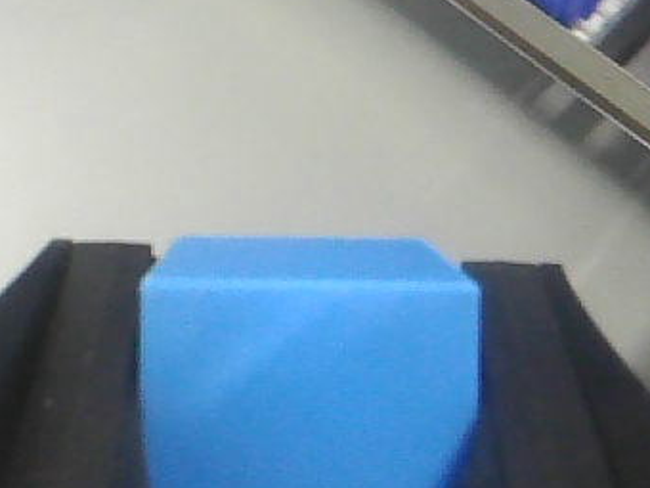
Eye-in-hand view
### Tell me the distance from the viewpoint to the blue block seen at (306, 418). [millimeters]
approx. 107 mm

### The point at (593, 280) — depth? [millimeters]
approx. 1283 mm

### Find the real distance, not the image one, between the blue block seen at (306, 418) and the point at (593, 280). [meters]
approx. 1.229 m

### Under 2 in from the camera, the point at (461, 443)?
no

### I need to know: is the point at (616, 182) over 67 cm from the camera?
yes

